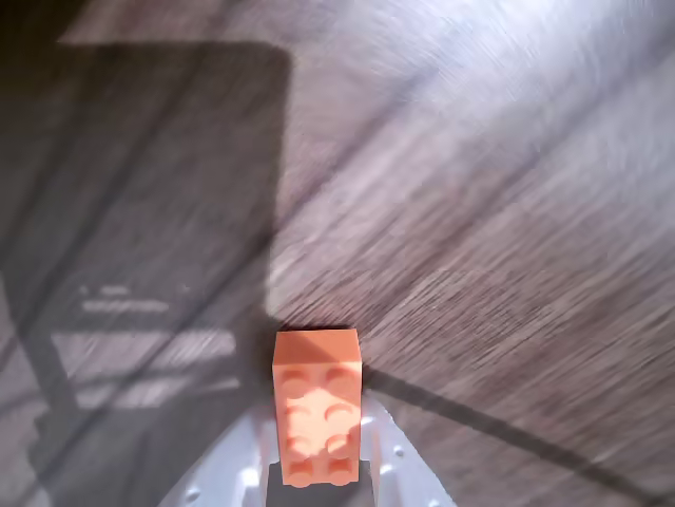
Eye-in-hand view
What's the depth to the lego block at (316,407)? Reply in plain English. Looking through the camera, the lego block at (316,407) is about 85 mm away.
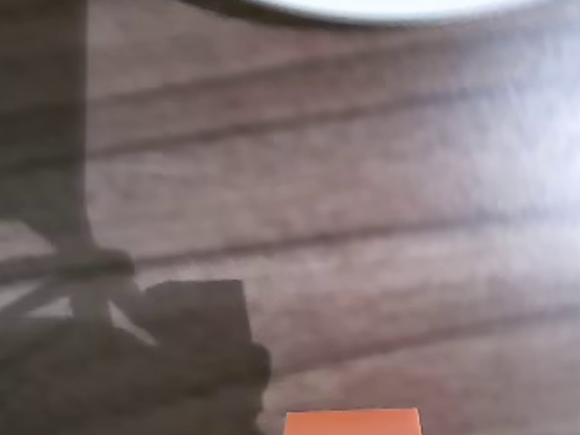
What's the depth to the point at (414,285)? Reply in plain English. Looking through the camera, the point at (414,285) is about 151 mm away.
